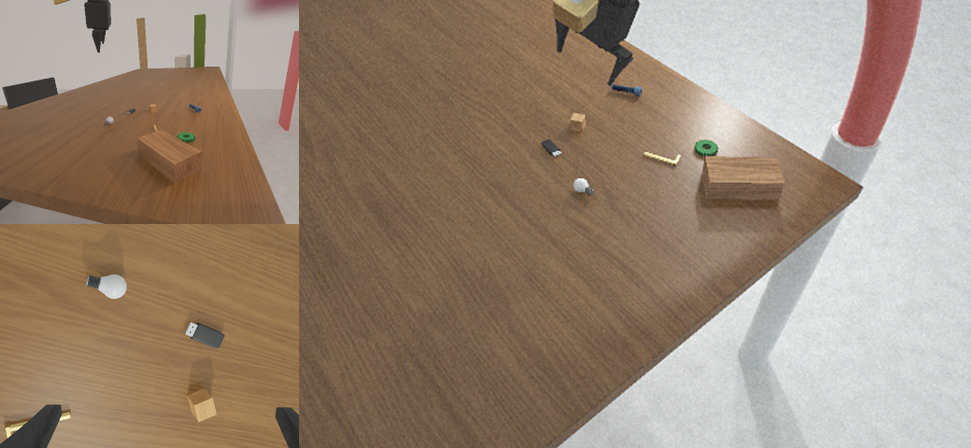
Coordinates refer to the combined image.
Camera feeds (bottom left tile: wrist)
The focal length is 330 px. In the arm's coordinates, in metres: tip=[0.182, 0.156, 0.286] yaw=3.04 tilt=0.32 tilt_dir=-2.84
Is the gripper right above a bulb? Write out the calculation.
Bulb: pixel (108, 285)
Going straight down, the gripper lands at: (104, 293)
Offset right in the image ~ 0.003 m
Offset up in the image ~ 0.009 m
Image right, in the arm's axes = (cos(yaw), sin(yaw)) = (cos(3.04), sin(3.04)) = (-0.995, 0.101)
Image up, in the arm's axes = (-sin(yaw), cos(yaw)) = (-0.101, -0.995)
Move = offset right * image right + offset up * image up = 0.003 * (-0.995, 0.101) + 0.009 * (-0.101, -0.995) = (-0.004, -0.009) m
New position = tip + move = (0.182, 0.156) + (-0.004, -0.009) = (0.178, 0.147) m
Distance to move = sqrt((-0.004)**2 + (-0.009)**2) = 0.010 m
Lined up (within 0.02 m)? 0.010 < 0.02, so yes
